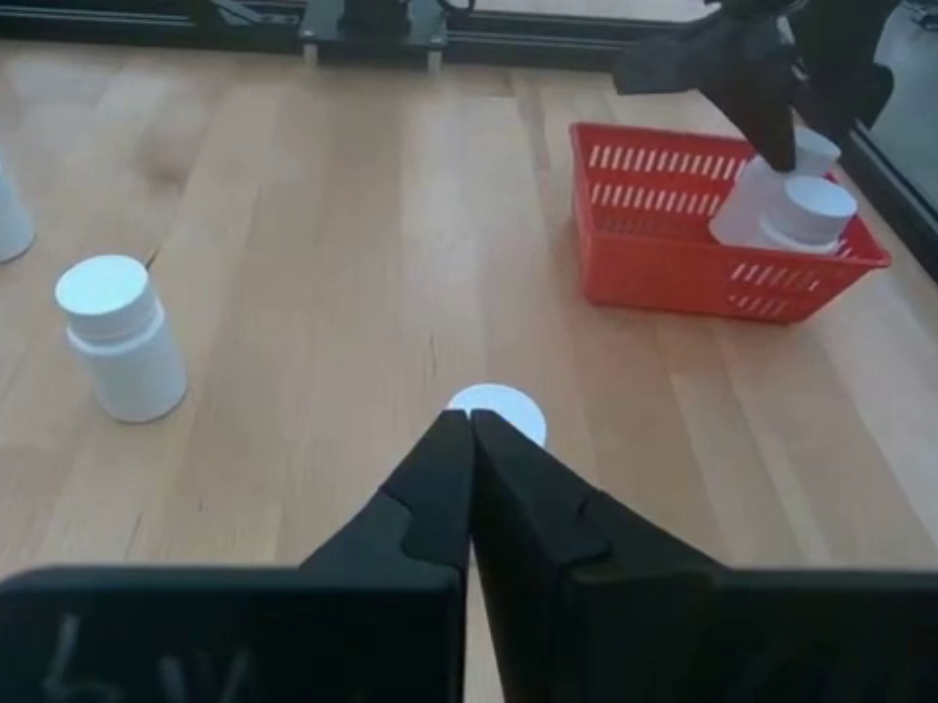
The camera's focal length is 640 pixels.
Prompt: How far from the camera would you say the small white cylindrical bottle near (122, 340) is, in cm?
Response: 26.2 centimeters

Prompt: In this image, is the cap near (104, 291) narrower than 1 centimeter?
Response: Nope

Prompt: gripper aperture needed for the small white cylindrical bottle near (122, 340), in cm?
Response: 3.7 centimeters

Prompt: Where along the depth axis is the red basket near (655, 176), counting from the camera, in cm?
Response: 40.3 centimeters

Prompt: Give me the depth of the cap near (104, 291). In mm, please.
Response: 256 millimeters

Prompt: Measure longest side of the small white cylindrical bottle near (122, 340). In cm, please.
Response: 7.6 centimeters

